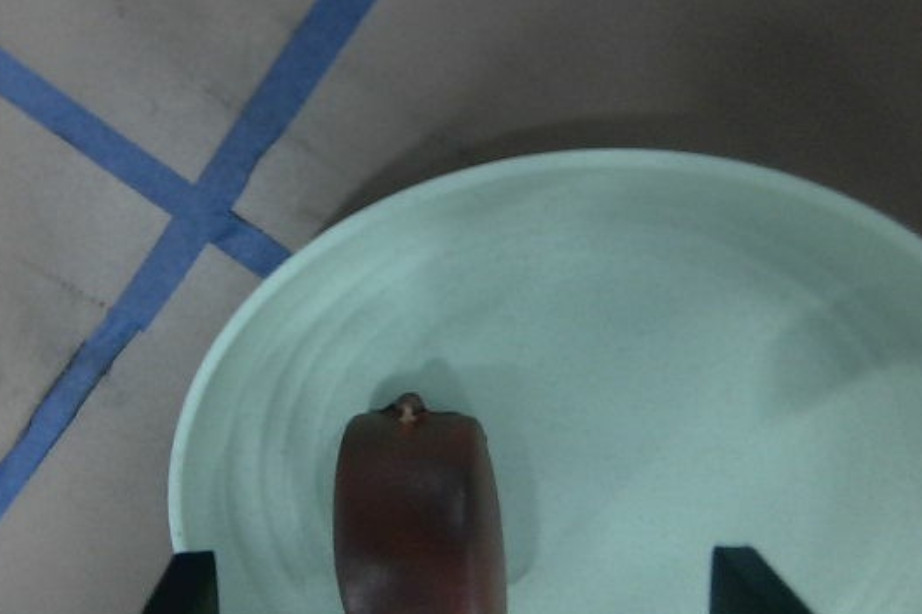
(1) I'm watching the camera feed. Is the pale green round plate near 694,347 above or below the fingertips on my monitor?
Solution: In the photo, the pale green round plate near 694,347 is above the fingertips.
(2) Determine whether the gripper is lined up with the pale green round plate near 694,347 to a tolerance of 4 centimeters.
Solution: no
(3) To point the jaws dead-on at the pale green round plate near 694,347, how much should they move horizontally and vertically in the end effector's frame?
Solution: It's 5.7 centimeters right and 3.9 centimeters up in the gripper's frame.
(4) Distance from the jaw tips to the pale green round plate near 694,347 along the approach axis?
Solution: About 2.9 centimeters, forward only.
